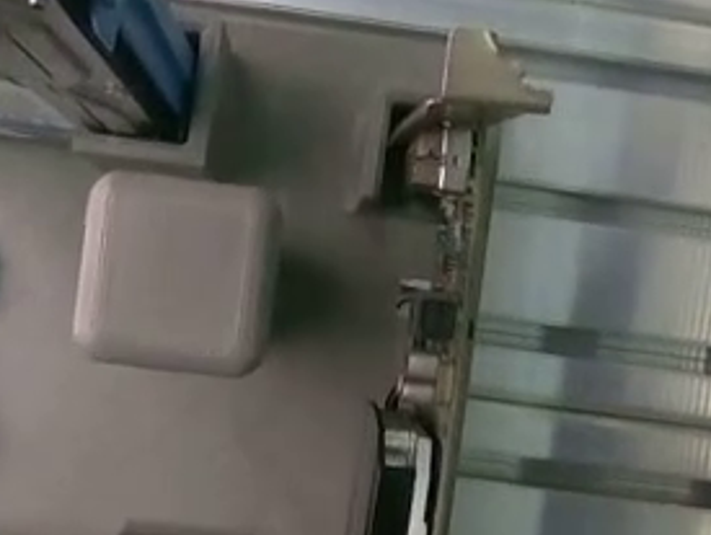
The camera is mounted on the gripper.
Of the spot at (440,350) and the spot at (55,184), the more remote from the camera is the spot at (55,184).
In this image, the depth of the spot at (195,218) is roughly 153 mm.
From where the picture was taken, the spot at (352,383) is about 294 mm away.
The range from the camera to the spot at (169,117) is 251 mm.
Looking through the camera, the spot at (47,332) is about 290 mm away.
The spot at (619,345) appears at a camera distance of 302 mm.
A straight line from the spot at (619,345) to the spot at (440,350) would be 98 mm long.
